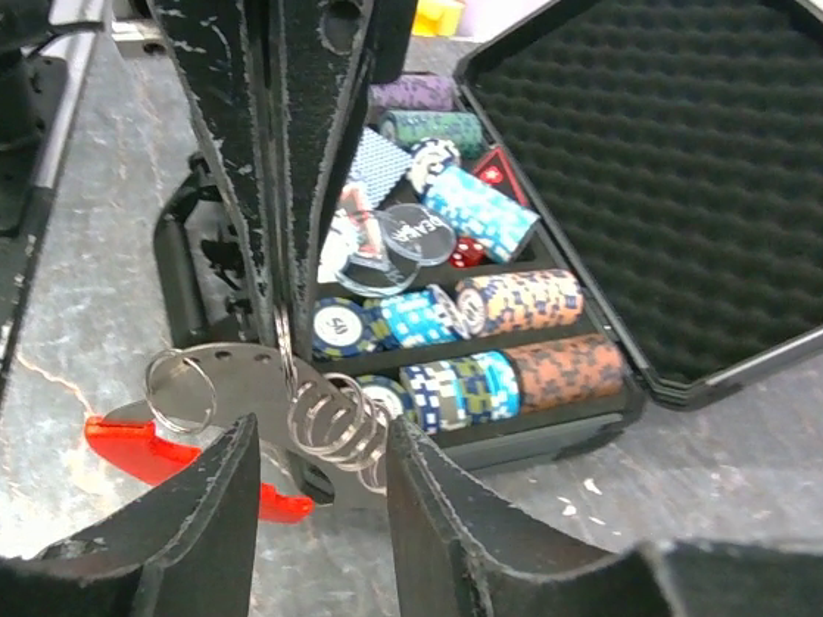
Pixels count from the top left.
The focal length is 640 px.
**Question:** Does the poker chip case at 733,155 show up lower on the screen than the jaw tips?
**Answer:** No.

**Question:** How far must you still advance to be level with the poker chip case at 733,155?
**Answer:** Around 11.2 in to go.

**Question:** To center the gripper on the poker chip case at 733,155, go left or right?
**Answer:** Right, that's it.

